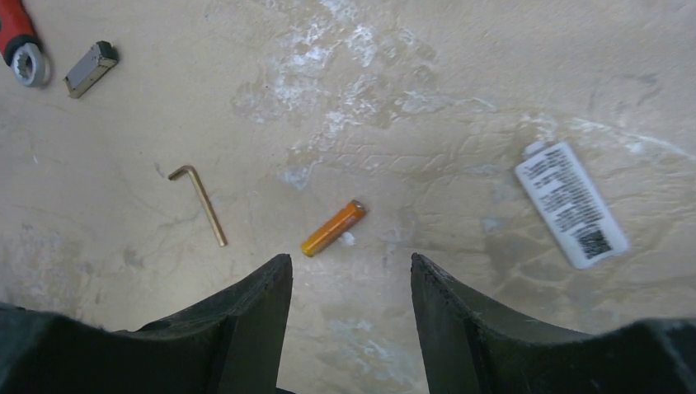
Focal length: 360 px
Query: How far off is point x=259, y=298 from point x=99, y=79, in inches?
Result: Approximately 10.4 inches.
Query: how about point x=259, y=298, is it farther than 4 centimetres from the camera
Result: Yep.
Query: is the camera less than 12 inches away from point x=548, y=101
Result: Yep.
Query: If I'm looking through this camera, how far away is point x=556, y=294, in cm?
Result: Approximately 16.5 centimetres.
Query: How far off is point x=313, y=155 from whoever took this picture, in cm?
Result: Approximately 20.7 centimetres.
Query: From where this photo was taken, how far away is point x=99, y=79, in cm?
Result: Approximately 26.9 centimetres.
